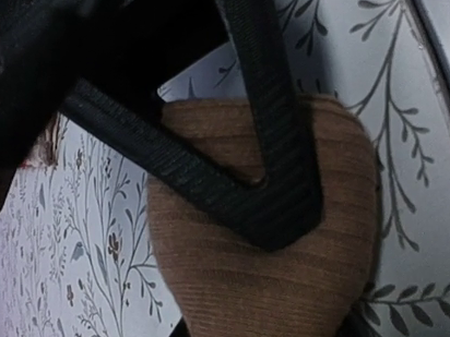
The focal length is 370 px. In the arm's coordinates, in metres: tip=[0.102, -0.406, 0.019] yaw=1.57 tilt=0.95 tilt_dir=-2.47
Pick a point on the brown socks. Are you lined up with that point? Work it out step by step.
Brown socks: pixel (249, 334)
Going straight down, the gripper lands at: (300, 309)
Gap right in the picture: about 0.013 m, ignoring height (the point only appears left of the landing spot because of the viewpoint)
Gap up in the picture: about 0.002 m
Picture right, in the arm's axes = (cos(yaw), sin(yaw)) = (cos(1.57), sin(1.57)) = (0.001, 1.000)
Picture up, in the arm's axes = (-sin(yaw), cos(yaw)) = (-1.000, 0.001)
Move = gap right * picture right + gap up * picture up = 0.013 * (0.001, 1.000) + 0.002 * (-1.000, 0.001) = (-0.002, 0.013) m
Target = tip + move = (0.102, -0.406) + (-0.002, 0.013) = (0.100, -0.393) m
Length of the move = sqrt((-0.002)^2 + 0.013^2) = 0.013 m
Lined up (within 0.02 m)? 0.013 < 0.02, so yes
